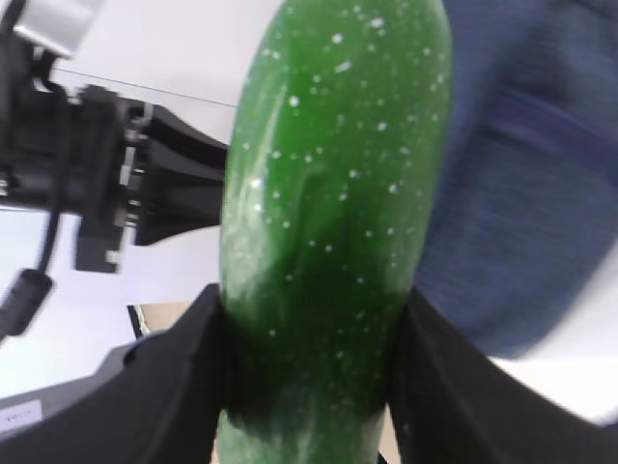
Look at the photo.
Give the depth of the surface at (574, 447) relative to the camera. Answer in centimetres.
Depth: 5.7 cm.
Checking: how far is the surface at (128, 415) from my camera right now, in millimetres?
Estimated at 66 mm.
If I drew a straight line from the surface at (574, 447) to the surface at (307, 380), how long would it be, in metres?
Close to 0.051 m.
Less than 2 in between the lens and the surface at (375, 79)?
no
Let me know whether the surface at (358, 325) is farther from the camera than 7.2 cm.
yes
